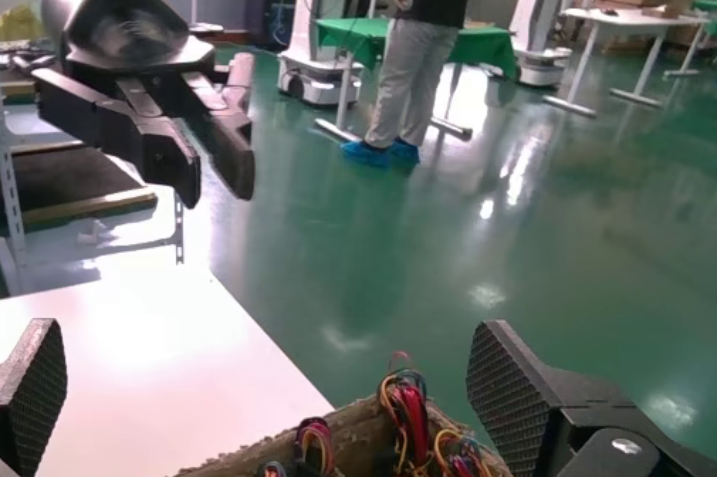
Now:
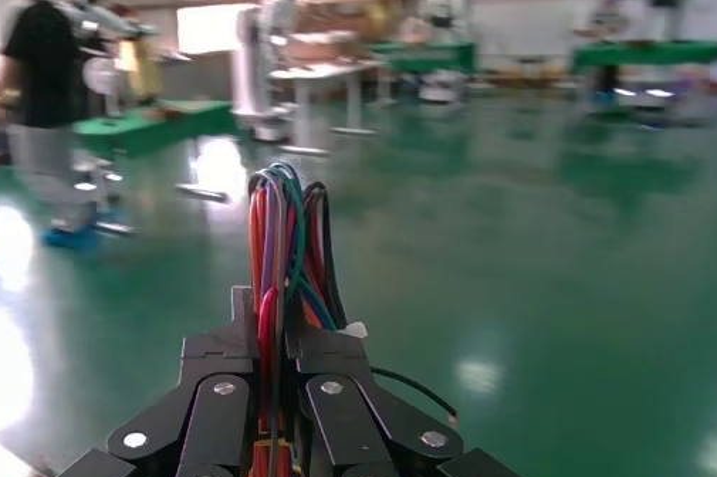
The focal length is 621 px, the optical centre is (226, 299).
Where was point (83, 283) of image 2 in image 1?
[303, 183]
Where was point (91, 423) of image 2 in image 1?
[287, 321]
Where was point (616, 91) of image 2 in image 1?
out of view
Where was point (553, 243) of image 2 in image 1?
out of view
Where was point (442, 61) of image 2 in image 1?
out of view
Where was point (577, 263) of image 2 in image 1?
out of view
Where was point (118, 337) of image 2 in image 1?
[329, 246]
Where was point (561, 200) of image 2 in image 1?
out of view
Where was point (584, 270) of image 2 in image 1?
out of view
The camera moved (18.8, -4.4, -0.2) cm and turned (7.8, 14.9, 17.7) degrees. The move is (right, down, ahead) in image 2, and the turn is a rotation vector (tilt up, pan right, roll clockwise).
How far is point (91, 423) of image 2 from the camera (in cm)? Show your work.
Match in image 1: (287, 321)
Lens distortion: small
Corrected for the turn = (287, 321) rotated by (-7.8, -14.9, -17.7) degrees = (144, 411)
Disparity in x = 144 - 91 = 53 px
Pixels from centre = 144 - 226 = -82 px
Depth = (focal length * move right - pixels from centre * move ahead) / disparity = (621 * 18.8 - (-82) * (-0.2)) / 53 = (11674.8 - 16.4) / 53 = 11658.4 / 53 = 220.0 cm
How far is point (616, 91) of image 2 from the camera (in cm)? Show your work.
Match in image 1: out of view, so can't triangulate
Depth: about 582.3 cm
